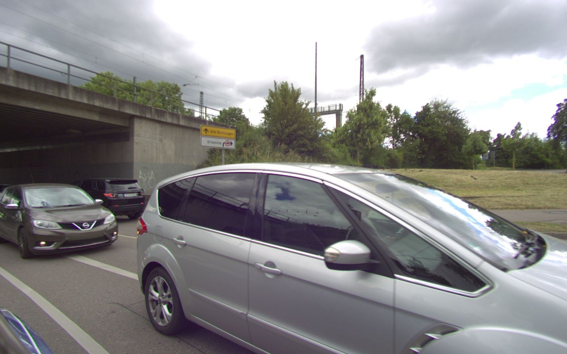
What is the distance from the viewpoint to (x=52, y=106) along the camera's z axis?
1487cm

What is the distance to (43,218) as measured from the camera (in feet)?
20.8

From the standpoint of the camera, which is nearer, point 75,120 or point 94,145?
point 75,120

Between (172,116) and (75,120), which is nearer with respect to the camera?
(75,120)

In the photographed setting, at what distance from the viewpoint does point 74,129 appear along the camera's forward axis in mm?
19179

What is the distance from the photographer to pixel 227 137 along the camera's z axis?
15.6 m

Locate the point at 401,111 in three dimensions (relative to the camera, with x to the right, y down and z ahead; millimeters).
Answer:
(19804, -10674, 53224)

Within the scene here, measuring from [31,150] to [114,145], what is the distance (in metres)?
10.3

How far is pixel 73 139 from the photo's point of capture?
835 inches

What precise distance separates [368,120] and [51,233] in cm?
1604

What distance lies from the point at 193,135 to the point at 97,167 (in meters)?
6.37

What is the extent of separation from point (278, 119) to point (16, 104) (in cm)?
1620

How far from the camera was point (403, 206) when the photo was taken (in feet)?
5.56

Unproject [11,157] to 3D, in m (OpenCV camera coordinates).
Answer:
(-22.34, -1.59, 25.43)

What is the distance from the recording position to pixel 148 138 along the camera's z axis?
1911 cm

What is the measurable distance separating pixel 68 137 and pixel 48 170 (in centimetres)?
343

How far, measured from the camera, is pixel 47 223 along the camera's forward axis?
6.37 metres

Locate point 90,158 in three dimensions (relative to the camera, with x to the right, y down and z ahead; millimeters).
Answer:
(-12554, -1182, 20232)

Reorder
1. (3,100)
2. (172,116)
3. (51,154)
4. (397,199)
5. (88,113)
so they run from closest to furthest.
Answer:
1. (397,199)
2. (3,100)
3. (88,113)
4. (172,116)
5. (51,154)

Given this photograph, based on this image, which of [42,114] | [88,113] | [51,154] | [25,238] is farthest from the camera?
[51,154]

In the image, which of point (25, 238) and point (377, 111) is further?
point (377, 111)

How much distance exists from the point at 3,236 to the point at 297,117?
2153 centimetres

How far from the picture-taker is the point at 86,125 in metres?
17.7
